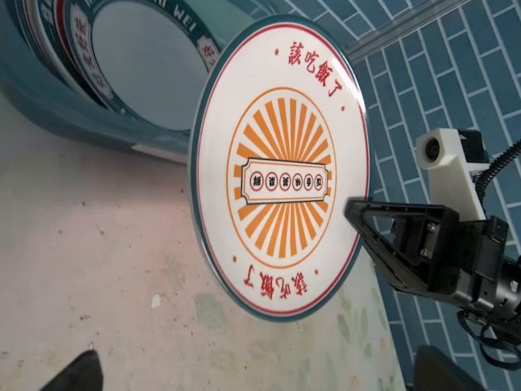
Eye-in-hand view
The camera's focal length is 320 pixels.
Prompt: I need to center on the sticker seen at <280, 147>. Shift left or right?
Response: That's right.

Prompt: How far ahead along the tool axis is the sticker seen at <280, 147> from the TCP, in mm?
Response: 124 mm along the approach axis.

